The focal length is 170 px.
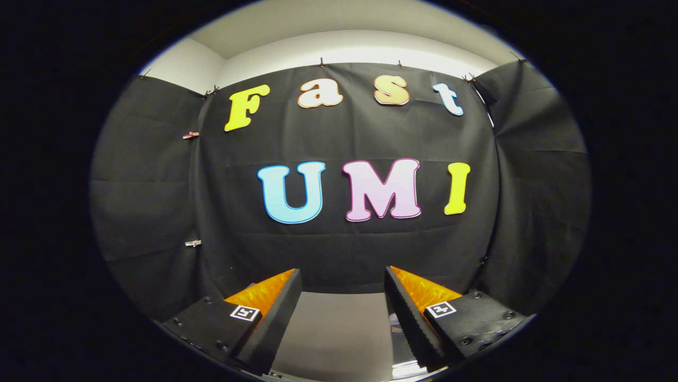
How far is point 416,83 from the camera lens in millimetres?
721

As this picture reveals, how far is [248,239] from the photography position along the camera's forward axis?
79.7 cm

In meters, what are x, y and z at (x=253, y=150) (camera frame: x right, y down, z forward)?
(-0.450, -0.276, 0.762)

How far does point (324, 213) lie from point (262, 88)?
89.5 centimetres

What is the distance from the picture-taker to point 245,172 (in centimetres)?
77.0

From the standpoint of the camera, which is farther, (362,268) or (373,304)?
(362,268)

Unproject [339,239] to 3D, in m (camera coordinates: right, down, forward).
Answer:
(-0.015, 0.219, 0.798)

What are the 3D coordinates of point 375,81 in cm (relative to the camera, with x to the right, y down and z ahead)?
(17.5, -72.2, 72.6)

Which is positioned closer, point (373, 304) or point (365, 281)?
point (373, 304)

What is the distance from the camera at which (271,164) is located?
2.529 feet

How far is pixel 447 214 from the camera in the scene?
30.71 inches

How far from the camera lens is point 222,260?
2.591 feet

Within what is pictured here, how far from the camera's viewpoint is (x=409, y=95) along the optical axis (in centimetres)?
73.2

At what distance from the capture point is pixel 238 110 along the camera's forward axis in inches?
29.13

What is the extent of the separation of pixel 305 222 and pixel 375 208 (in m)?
0.330

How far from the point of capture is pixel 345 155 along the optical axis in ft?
2.530

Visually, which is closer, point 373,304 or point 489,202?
point 373,304

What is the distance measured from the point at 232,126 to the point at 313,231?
80.0cm

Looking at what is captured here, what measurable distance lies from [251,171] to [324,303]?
2.420 ft

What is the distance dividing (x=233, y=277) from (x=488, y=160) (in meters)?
1.766

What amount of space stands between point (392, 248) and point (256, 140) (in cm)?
91.5
